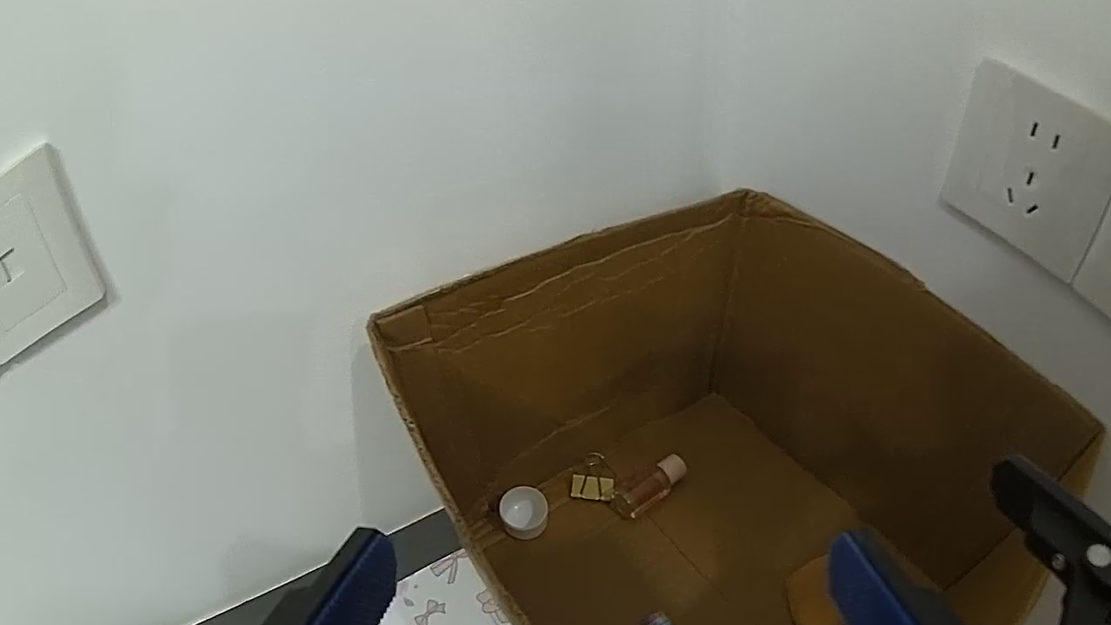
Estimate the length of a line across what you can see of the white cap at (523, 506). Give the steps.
Real size ~ 4.0 cm
Edges: (523, 486), (523, 539)
Size in pixels = 539 - 486 = 53 px
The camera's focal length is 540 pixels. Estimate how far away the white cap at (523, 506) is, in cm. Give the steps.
Distance = focal length * real size / size in pixels = 540 * 4.0 / 53 = 40.8 cm
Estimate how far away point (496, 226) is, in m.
0.300
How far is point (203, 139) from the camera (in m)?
0.170
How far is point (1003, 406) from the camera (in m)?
0.253
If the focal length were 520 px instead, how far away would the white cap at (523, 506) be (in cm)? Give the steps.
Distance = focal length * real size / size in pixels = 520 * 4.0 / 53 = 39.2 cm
